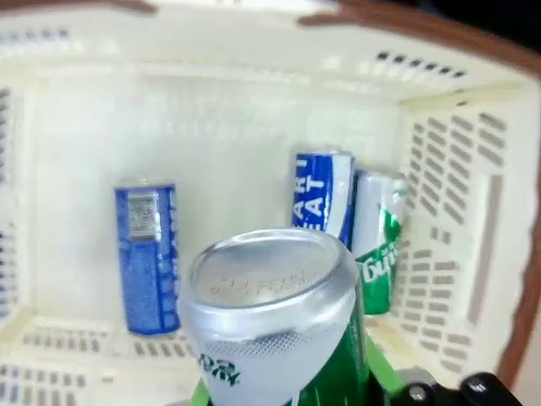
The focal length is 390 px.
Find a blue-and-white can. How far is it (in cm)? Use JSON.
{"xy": [322, 196], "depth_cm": 31.5}
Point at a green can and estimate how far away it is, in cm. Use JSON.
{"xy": [284, 370], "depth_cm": 9.5}
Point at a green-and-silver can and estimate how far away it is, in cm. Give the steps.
Pixel: (382, 241)
Edges: (367, 313), (384, 172)
Size in the image = √((384 - 367)² + (313 - 172)²) = 142 px
True size ≈ 13.1 cm
Depth = focal length · true size / size in the image = 390 · 13.1 / 142 = 36.0 cm
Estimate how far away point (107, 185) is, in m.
0.33
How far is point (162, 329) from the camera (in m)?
0.34
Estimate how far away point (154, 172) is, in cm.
33.6
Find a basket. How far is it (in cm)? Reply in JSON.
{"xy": [488, 238], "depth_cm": 23.3}
